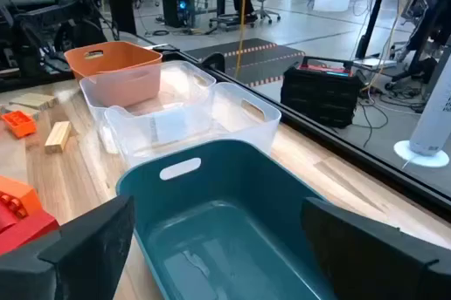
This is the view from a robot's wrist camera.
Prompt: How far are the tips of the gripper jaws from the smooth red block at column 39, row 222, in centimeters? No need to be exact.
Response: Approximately 24 centimeters.

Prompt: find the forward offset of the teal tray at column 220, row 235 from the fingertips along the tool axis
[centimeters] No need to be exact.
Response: Approximately 16 centimeters.

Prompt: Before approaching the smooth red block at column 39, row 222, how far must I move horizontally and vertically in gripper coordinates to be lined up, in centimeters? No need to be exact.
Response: 17 centimeters to the left, 10 centimeters down.

